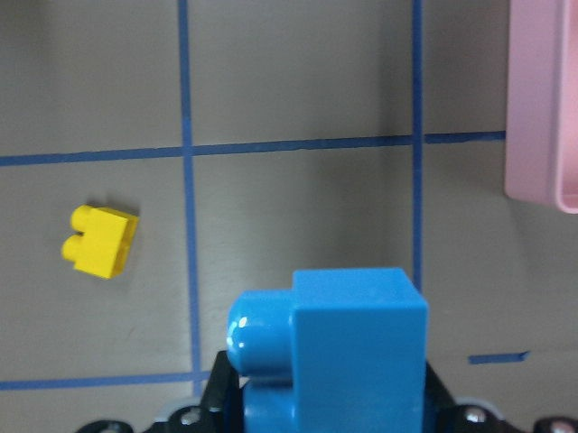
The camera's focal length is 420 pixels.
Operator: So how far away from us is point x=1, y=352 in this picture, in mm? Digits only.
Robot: 452
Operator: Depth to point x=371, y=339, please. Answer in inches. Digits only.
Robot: 4.6
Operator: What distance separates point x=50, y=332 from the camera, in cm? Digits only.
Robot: 45.1
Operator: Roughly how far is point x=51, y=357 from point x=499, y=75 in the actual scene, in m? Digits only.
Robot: 0.563
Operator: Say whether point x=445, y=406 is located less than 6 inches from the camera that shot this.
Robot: Yep
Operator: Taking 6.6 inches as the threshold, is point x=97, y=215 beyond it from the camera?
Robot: Yep
